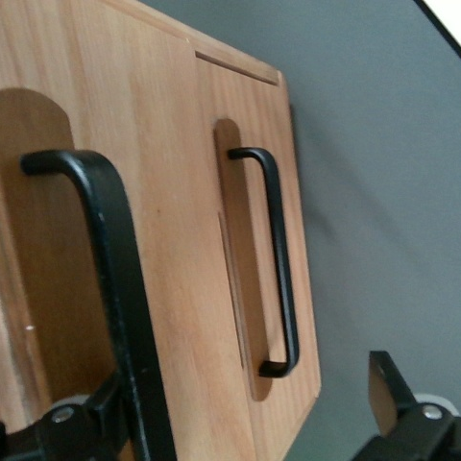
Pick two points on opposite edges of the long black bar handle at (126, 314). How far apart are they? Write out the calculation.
Physical size ≈ 10.2 cm
Edges: (62, 150), (170, 426)
Apparent size = √((170 - 62)² + (426 - 150)²) = 296 px
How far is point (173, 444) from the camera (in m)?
0.13
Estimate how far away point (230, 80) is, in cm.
26.7
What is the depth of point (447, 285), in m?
0.34
